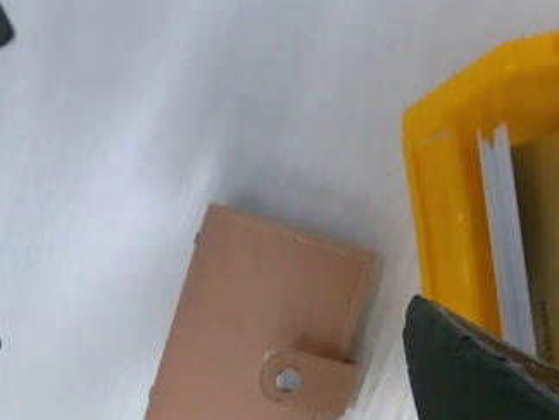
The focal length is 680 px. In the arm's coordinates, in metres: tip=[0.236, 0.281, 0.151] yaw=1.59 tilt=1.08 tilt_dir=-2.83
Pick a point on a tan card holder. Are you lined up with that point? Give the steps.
Tan card holder: pixel (252, 374)
Spot straight below the gripper: (372, 315)
Error right in the image ~ -0.046 m
Error up in the image ~ -0.024 m
Image right, in the arm's axes = (cos(yaw), sin(yaw)) = (cos(1.59), sin(1.59)) = (-0.019, 1.000)
Image up, in the arm's axes = (-sin(yaw), cos(yaw)) = (-1.000, -0.019)
Move = error right * image right + error up * image up = -0.046 * (-0.019, 1.000) + (-0.024) * (-1.000, -0.019) = (0.025, -0.046) m
New position = tip + move = (0.236, 0.281) + (0.025, -0.046) = (0.261, 0.235) m
Distance to move = sqrt(0.025**2 + (-0.046)**2) = 0.052 m
Lined up (within 0.02 m)? 0.052 >= 0.02, so no
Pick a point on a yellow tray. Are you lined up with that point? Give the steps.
Yellow tray: pixel (540, 83)
Spot straight below the gripper: (372, 315)
Error right in the image ~ 0.068 m
Error up in the image ~ 0.068 m
Image right, in the arm's axes = (cos(yaw), sin(yaw)) = (cos(1.59), sin(1.59)) = (-0.019, 1.000)
Image up, in the arm's axes = (-sin(yaw), cos(yaw)) = (-1.000, -0.019)
Move = error right * image right + error up * image up = 0.068 * (-0.019, 1.000) + 0.068 * (-1.000, -0.019) = (-0.069, 0.067) m
New position = tip + move = (0.236, 0.281) + (-0.069, 0.067) = (0.167, 0.348) m
Distance to move = sqrt((-0.069)**2 + 0.067**2) = 0.096 m
Lined up (within 0.02 m)? 0.096 >= 0.02, so no
